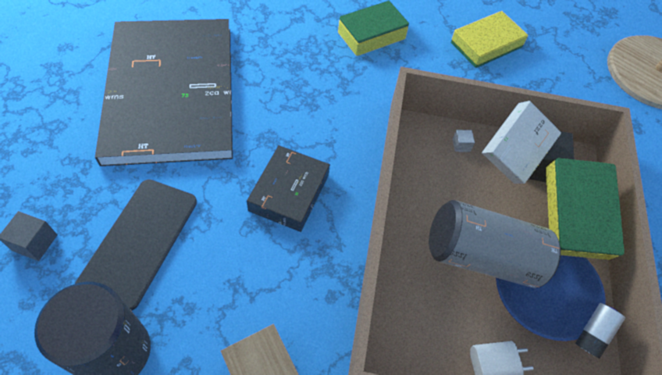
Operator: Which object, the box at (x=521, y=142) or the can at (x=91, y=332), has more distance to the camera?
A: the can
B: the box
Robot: B
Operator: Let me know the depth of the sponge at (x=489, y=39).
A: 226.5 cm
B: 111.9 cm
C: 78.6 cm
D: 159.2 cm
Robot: C
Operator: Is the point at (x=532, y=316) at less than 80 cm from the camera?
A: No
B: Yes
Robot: B
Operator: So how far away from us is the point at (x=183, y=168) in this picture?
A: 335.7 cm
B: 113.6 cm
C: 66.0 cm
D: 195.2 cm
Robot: C
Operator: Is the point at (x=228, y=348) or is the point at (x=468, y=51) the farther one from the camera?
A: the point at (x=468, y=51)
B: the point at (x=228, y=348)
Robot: A
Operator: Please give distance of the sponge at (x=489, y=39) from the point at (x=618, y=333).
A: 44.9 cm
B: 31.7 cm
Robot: A
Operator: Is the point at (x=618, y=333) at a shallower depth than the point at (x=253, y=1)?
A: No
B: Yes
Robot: B
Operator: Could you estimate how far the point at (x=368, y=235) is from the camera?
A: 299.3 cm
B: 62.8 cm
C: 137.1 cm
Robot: B
